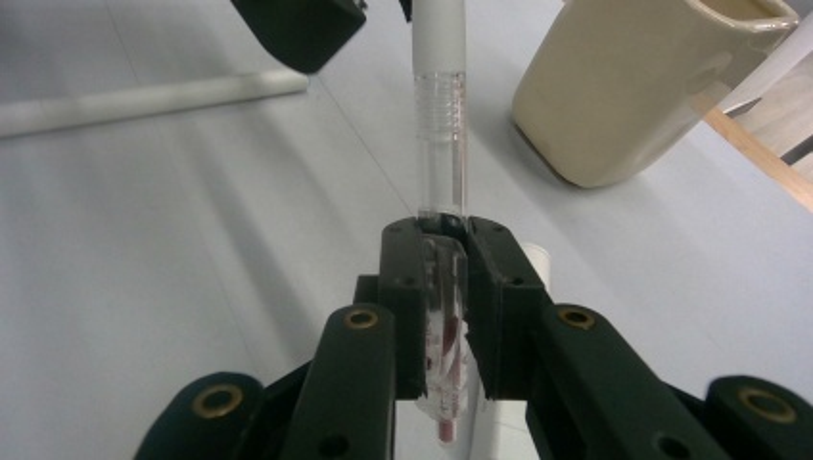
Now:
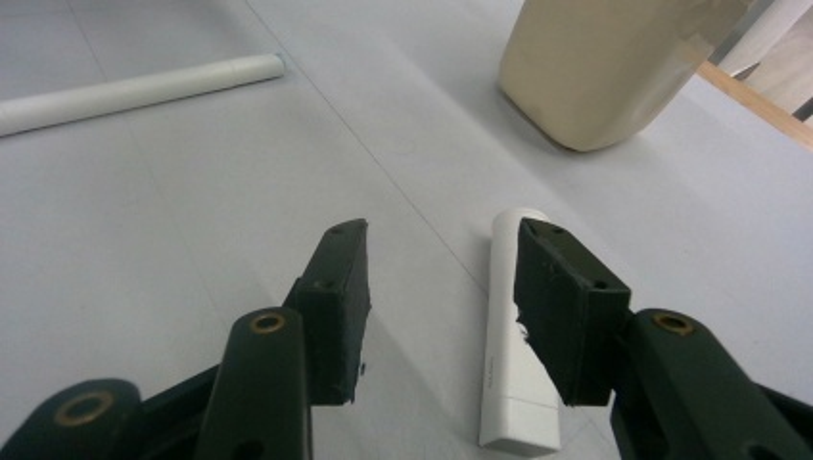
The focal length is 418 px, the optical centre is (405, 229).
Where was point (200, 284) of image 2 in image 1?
[219, 292]
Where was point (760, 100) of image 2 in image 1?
[756, 145]
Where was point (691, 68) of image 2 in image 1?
[695, 119]
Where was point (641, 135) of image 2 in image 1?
[642, 174]
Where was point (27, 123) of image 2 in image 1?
[64, 122]
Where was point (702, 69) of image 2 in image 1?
[707, 115]
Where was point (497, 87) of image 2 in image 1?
[509, 116]
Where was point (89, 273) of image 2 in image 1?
[116, 273]
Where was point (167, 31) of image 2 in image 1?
[198, 37]
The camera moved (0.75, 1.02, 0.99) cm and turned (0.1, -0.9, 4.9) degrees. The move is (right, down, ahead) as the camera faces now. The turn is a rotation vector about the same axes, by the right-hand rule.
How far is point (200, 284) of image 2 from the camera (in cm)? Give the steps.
Match in image 1: (219, 292)
Lens distortion: small
Corrected for the turn = (219, 292) rotated by (-0.1, 0.9, -4.9) degrees = (233, 308)
Disparity in x = 233 − 200 = 33 px
Pixels from centre = 233 − 405 = -172 px
Depth = (focal length × move right − pixels from centre × move ahead) / disparity = (418 × 0.75 − (-172) × 0.99) / 33 = (313.5 − (-170.28)) / 33 = 483.78 / 33 = 14.7 cm
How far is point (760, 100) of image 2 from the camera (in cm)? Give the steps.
Match in image 1: (756, 145)
Lens distortion: small
Corrected for the turn = (756, 145) rotated by (-0.1, 0.9, -4.9) degrees = (759, 114)
Disparity in y = 114 − 100 = 14 px
Pixels from centre = 114 − 229 = -115 px
Depth = (focal length × move down − pixels from centre × move ahead) / disparity = (418 × 1.02 − (-115) × 0.99) / 14 = (426.36 − (-113.85)) / 14 = 540.21 / 14 = 38.6 cm
